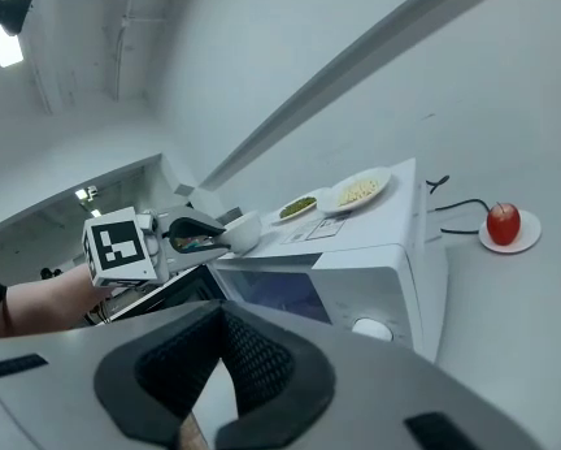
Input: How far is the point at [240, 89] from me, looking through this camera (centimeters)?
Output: Approximately 127.2cm.
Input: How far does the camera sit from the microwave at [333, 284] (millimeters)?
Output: Approximately 190mm.
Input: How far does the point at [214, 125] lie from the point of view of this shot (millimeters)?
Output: Approximately 1643mm.
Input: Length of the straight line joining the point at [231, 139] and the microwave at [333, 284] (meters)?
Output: Approximately 1.725m.
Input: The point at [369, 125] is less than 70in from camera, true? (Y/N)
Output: Y.
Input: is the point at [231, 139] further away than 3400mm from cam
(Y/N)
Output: N.
